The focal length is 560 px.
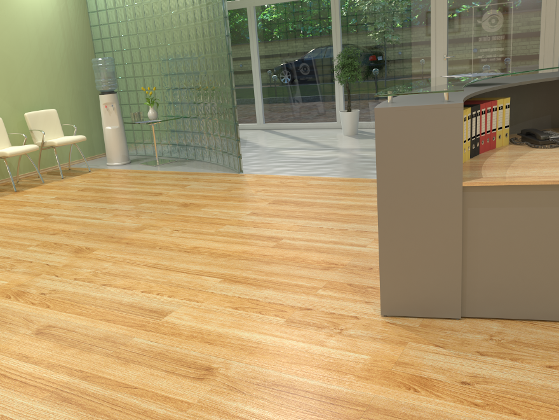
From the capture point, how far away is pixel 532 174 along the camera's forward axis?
2.71 meters

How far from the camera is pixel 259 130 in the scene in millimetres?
10622

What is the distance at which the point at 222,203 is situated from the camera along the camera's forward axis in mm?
5479

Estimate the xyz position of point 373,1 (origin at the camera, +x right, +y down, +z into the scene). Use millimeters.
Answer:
(1498, -3333, 9098)

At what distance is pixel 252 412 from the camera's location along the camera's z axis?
224 centimetres

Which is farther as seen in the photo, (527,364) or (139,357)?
(139,357)

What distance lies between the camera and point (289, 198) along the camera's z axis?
18.0ft

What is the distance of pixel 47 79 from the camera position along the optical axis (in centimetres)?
799

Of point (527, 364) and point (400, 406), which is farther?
point (527, 364)

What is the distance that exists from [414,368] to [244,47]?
887 centimetres

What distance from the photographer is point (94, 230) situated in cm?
492

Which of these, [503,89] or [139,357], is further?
[503,89]

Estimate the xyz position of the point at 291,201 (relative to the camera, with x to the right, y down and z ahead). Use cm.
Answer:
(12, -8, 537)

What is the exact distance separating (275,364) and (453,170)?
122cm

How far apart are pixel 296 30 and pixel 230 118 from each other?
3801 mm

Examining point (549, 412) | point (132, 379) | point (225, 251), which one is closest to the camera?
point (549, 412)

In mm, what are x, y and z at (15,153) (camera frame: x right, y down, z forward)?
(-3221, -694, 6781)

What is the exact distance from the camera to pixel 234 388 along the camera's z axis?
7.90 ft

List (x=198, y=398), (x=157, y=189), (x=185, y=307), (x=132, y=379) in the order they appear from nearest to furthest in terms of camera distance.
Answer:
(x=198, y=398) → (x=132, y=379) → (x=185, y=307) → (x=157, y=189)

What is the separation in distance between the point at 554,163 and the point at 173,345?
2.13m

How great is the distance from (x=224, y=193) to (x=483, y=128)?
319 centimetres

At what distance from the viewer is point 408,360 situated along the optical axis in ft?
8.29

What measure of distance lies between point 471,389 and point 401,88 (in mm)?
1487
